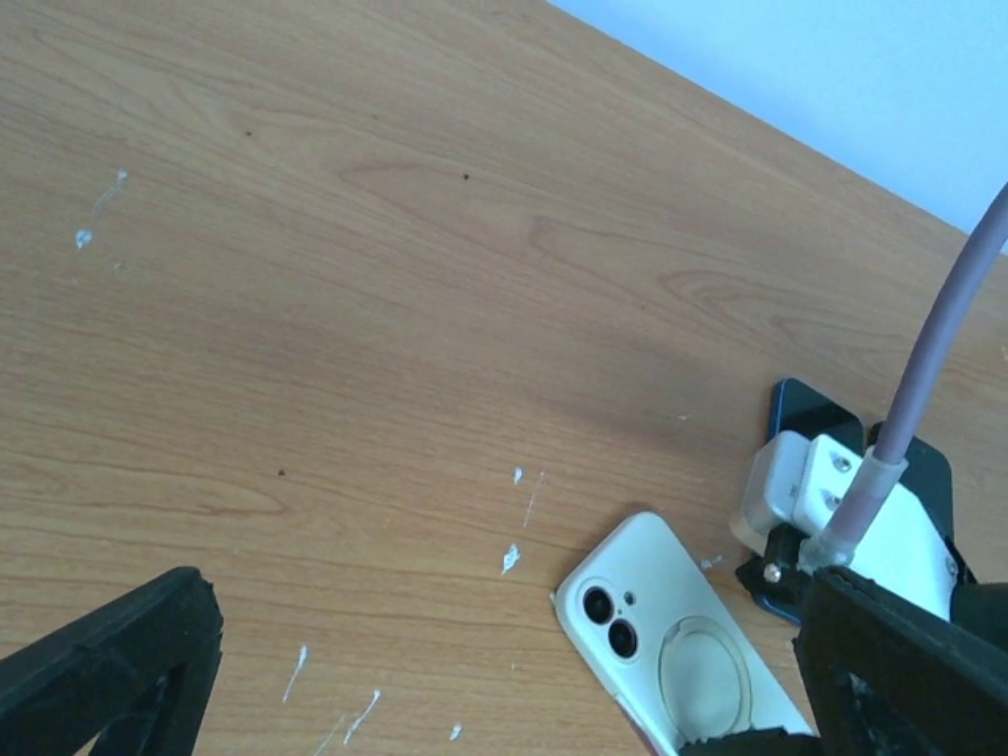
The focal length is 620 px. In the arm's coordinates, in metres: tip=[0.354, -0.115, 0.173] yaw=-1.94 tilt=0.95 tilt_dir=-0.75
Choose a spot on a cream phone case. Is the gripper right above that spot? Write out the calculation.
Cream phone case: at (695, 681)
Going straight down, the gripper lands at: (307, 636)
Error right in the image ~ 0.167 m
Error up in the image ~ -0.017 m
Image right, in the arm's axes = (cos(yaw), sin(yaw)) = (cos(-1.94), sin(-1.94)) = (-0.361, -0.933)
Image up, in the arm's axes = (-sin(yaw), cos(yaw)) = (0.933, -0.361)
Move = error right * image right + error up * image up = 0.167 * (-0.361, -0.933) + (-0.017) * (0.933, -0.361) = (-0.076, -0.150) m
Target = tip + move = (0.354, -0.115) + (-0.076, -0.150) = (0.278, -0.265) m
Length of the move = sqrt((-0.076)**2 + (-0.150)**2) = 0.168 m
Lined up (within 0.02 m)? 0.168 >= 0.02, so no
